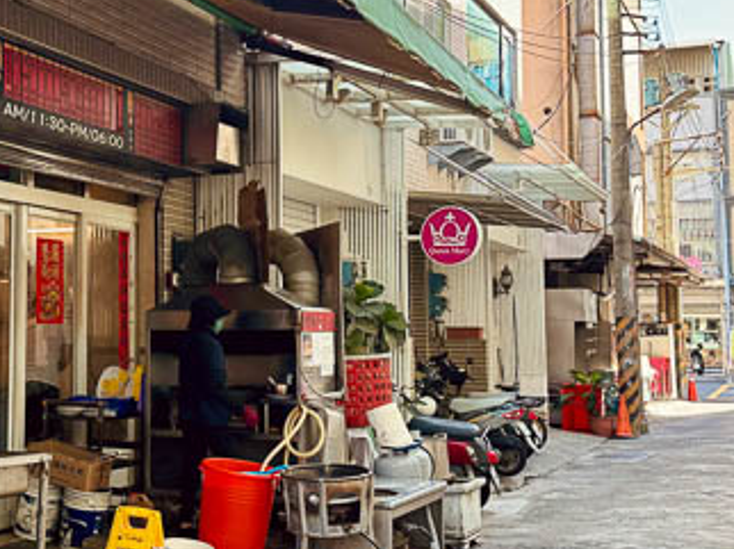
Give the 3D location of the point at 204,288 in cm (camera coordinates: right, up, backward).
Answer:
(-142, -12, -1074)

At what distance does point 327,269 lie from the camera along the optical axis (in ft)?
36.7

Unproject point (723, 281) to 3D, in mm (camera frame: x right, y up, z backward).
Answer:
(14982, -228, -56667)

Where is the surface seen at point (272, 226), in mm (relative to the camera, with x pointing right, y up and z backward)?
(-883, 444, -11525)

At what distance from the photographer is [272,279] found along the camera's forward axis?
10775 mm

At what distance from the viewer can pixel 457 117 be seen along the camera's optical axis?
56.1ft

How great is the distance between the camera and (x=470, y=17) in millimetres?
21054

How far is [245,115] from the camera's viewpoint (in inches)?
477

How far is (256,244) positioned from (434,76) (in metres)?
2.30

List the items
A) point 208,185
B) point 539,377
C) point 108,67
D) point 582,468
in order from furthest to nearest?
1. point 539,377
2. point 582,468
3. point 208,185
4. point 108,67

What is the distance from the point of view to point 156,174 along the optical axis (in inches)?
452

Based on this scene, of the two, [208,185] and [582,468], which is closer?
[208,185]

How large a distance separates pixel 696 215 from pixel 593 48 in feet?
115

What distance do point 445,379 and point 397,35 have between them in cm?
995

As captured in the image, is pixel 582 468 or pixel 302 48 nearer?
pixel 302 48

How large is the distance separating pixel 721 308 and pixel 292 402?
2027 inches

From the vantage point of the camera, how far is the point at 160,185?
37.9 ft

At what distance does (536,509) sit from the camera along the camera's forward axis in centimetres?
1436

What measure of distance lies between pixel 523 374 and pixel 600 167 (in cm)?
765

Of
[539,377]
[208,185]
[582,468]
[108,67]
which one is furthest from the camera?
[539,377]

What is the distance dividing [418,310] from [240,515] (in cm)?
1280

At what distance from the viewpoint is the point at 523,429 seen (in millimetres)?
17147

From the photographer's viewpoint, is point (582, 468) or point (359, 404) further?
point (582, 468)
